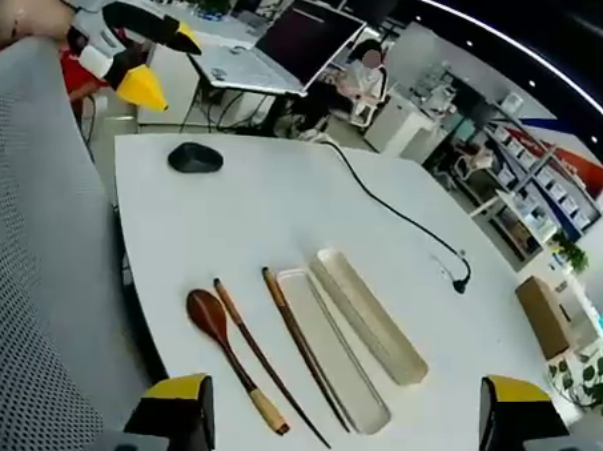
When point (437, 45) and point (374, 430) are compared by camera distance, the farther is point (437, 45).
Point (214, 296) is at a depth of 32 centimeters.
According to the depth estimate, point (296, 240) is 45 centimeters from the camera.
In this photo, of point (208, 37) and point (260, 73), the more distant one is point (208, 37).
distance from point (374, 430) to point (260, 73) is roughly 79 centimeters
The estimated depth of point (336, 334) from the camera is 35 centimeters.
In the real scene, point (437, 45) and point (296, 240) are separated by 623 centimeters, point to point.
